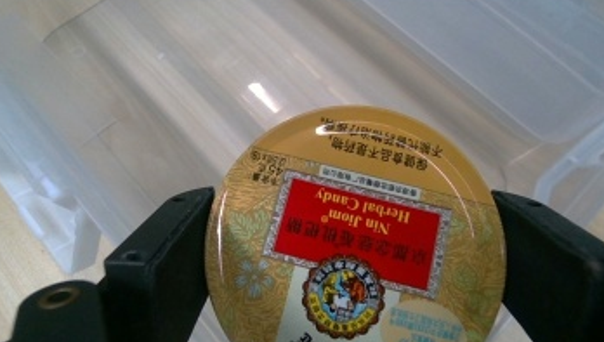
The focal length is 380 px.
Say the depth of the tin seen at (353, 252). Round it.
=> roughly 7 cm
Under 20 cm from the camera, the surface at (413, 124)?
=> yes
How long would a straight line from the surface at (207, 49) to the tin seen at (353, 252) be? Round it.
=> roughly 24 cm
